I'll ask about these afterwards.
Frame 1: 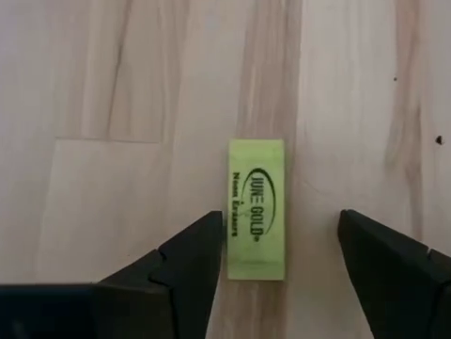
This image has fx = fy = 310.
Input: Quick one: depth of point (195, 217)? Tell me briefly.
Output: 11.2 centimeters, roughly.
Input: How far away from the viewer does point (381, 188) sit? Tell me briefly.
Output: Approximately 10.7 centimeters.
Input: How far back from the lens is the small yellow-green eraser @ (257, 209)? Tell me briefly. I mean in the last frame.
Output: It's 10.2 centimeters away.
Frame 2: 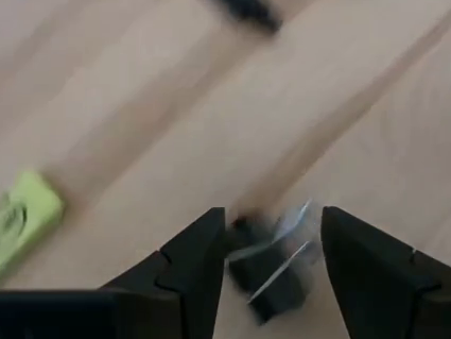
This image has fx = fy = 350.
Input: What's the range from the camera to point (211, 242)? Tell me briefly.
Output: The camera is 8.1 centimeters from point (211, 242).
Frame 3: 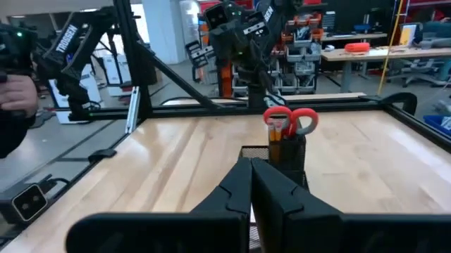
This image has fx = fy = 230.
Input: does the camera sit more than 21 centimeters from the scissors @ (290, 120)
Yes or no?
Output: yes
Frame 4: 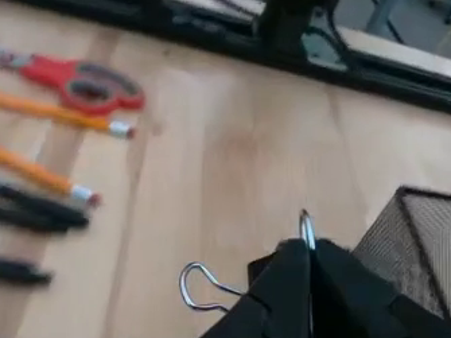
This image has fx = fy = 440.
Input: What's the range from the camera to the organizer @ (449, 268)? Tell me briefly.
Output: I'd say 20.7 centimeters.
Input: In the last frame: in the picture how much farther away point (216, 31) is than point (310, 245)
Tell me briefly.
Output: 38.5 centimeters more distance.
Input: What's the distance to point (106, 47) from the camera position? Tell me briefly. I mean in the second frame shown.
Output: Close to 14.4 centimeters.
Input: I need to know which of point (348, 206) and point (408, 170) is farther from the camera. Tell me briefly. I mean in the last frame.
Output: Point (408, 170), by depth.
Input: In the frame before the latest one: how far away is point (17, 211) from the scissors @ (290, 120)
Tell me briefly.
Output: Best guess: 41.8 centimeters.
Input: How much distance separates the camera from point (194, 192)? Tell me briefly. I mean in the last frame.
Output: Close to 33.2 centimeters.
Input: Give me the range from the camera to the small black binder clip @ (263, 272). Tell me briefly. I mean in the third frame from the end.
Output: Somewhere near 11.0 centimeters.
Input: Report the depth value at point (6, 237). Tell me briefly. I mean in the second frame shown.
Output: I'd say 12.6 centimeters.
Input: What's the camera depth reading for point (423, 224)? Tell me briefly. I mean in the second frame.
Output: Approximately 11.7 centimeters.
